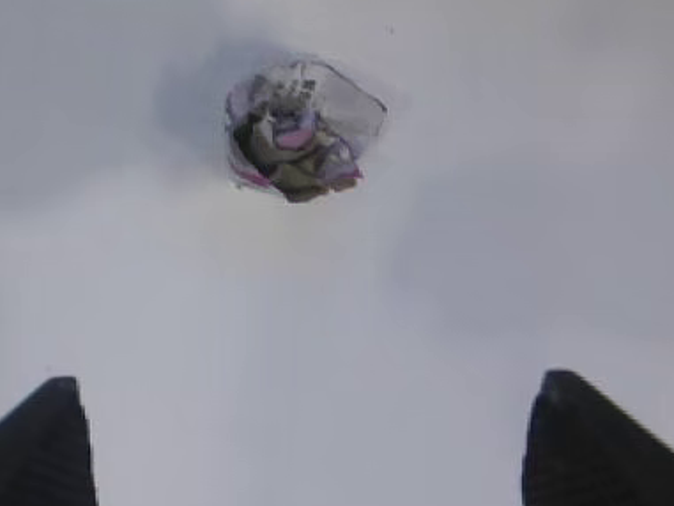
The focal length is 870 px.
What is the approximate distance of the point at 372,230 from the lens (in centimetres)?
28.0

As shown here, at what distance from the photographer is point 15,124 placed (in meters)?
0.244

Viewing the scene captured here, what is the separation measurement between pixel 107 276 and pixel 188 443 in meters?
0.056

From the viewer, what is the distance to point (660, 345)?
31.5 centimetres

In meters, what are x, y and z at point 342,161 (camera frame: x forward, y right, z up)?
(0.252, 0.002, 0.027)

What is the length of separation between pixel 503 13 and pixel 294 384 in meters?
0.141

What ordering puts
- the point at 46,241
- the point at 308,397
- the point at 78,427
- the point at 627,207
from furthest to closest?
1. the point at 627,207
2. the point at 308,397
3. the point at 46,241
4. the point at 78,427

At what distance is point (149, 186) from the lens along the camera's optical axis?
0.257 meters

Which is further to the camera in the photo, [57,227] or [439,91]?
[439,91]

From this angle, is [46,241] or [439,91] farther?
[439,91]

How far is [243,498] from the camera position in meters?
0.271

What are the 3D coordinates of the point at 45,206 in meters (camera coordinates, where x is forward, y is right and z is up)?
(0.248, -0.084, 0.014)

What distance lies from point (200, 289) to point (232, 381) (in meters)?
0.030

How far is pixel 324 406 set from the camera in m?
0.278

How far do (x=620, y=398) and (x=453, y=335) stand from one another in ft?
0.223

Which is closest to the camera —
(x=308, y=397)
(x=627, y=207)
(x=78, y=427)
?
(x=78, y=427)

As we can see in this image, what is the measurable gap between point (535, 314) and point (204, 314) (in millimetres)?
113

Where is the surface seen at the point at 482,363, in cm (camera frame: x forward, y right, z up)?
(29.4, 4.8, -3.7)

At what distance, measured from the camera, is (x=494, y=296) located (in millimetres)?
294

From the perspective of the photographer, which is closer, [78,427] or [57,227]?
[78,427]

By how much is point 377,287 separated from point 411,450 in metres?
0.055

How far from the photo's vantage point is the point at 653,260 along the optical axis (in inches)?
12.30

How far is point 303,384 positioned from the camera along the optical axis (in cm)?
27.5
